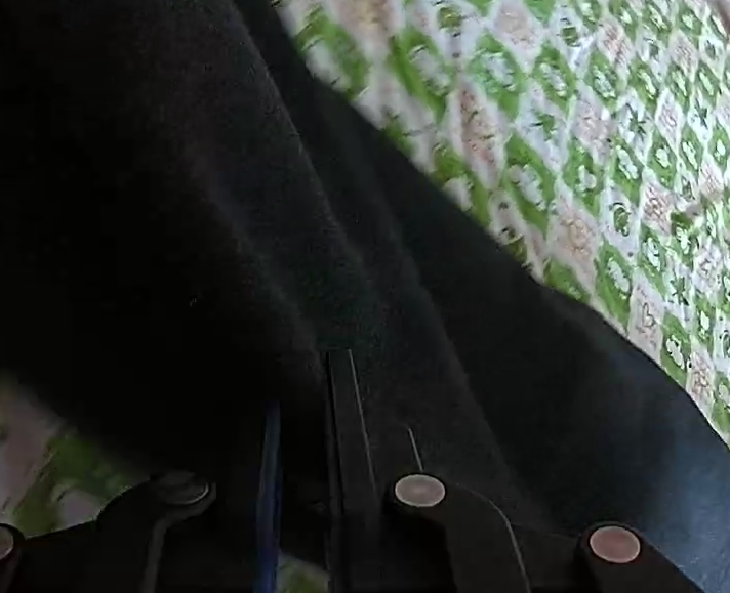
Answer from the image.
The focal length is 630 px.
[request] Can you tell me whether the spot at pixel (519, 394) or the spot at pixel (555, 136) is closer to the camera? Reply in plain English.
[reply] The spot at pixel (519, 394) is closer to the camera.
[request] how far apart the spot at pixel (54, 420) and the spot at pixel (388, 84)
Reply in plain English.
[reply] It comes to 196 millimetres.
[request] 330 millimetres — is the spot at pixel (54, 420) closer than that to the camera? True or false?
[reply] true
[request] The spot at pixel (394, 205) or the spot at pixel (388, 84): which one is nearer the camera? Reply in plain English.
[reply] Pretty sure it's the spot at pixel (394, 205).
